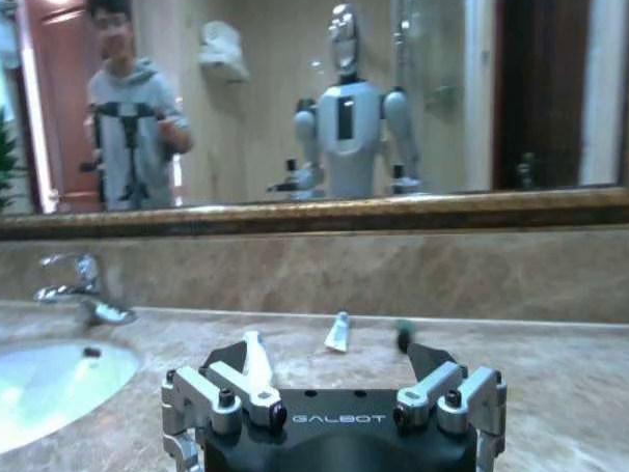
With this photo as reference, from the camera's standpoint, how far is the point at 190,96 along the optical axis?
2.436 m

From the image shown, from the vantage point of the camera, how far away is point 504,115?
1.627 metres

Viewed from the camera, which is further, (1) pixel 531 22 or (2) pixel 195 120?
(2) pixel 195 120

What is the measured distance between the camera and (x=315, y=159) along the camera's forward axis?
5.236 ft

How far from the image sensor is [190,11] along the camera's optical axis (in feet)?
8.062

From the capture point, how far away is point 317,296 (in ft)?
2.281

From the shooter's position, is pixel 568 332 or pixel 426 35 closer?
pixel 568 332

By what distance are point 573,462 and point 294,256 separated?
0.490 m

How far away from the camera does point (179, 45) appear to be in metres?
2.312

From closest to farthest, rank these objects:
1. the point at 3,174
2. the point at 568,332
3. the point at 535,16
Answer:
1. the point at 568,332
2. the point at 3,174
3. the point at 535,16

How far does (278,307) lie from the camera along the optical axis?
71.7 cm

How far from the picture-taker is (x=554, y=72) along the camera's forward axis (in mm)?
1336

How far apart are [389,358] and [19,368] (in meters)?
0.686

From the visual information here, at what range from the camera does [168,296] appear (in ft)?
2.553

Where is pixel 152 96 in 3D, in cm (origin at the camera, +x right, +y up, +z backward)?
(-83.9, 53.8, -173.7)

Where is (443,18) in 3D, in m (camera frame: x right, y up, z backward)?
(0.951, 1.204, -2.513)

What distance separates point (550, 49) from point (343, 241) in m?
1.253

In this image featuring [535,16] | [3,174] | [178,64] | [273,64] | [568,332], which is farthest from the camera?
[273,64]

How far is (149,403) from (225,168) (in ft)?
8.557

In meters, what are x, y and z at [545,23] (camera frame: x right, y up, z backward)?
(0.943, 0.651, -1.396)

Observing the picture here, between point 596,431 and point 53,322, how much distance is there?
984 mm

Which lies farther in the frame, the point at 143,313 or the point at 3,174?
the point at 3,174

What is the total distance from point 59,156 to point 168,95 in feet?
3.808
